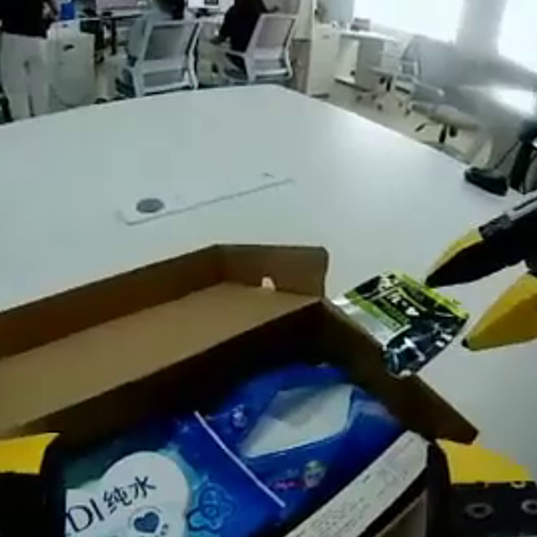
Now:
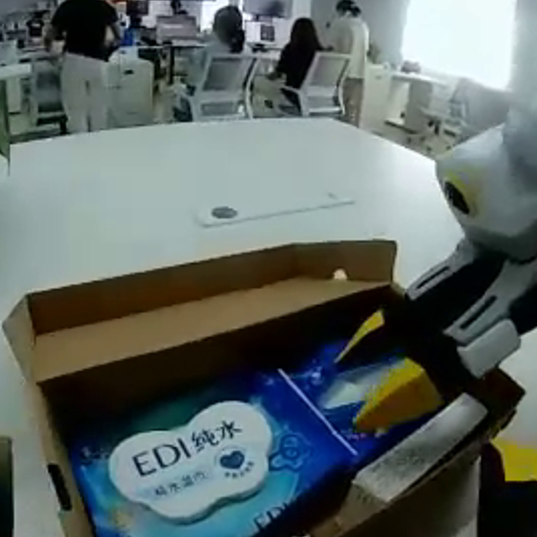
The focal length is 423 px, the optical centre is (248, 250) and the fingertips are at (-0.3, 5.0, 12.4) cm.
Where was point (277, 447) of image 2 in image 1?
[195, 503]
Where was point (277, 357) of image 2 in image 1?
[193, 398]
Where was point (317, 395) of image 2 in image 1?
[239, 441]
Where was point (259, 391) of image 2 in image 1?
[175, 439]
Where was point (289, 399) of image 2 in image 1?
[207, 447]
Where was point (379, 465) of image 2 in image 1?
[307, 529]
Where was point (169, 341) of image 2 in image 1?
[76, 393]
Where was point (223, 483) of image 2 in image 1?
out of view
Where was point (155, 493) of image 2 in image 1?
out of view
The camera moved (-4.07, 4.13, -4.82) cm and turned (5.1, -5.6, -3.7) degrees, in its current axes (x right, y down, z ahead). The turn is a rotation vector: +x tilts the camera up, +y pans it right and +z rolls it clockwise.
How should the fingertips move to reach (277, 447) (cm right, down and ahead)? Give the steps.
Match in image 1: (195, 503)
Lens distortion: too large to triangulate
Depth by eye ≈ 25.7 cm
Right of the camera ≈ 1.9 cm
Down from the camera ≈ 12.9 cm
From the fingertips = (right, down, depth) - fingertips = (1.9, 12.9, 25.7) - (-0.3, 5.0, 12.4) = (2.2, 7.9, 13.3) cm
Would closing now pinch that exact spot? no
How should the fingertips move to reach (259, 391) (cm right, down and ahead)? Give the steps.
Match in image 1: (175, 439)
Lens distortion: too large to triangulate
Depth by eye ≈ 29.4 cm
Right of the camera ≈ 0.8 cm
Down from the camera ≈ 10.2 cm
From the fingertips = (right, down, depth) - fingertips = (0.8, 10.2, 29.4) - (-0.3, 5.0, 12.4) = (1.1, 5.2, 17.0) cm
Would closing now pinch that exact spot? no
